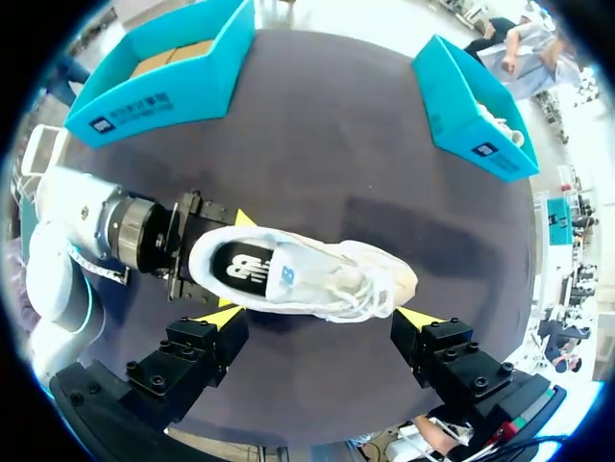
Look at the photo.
Compare the depth of pixel [303, 258] and the dark insole near [241, 269]. Which is farther?
=> The dark insole near [241, 269].
Need depth of pixel [366, 119] from the camera. In cm, please. Round it.
=> 32 cm.
Please estimate how far pixel [303, 258] lies from the dark insole near [241, 269]. In cm, please. Round it.
=> 9 cm.
please estimate depth for pixel [425, 330]
In cm, please. Round it.
=> 7 cm.
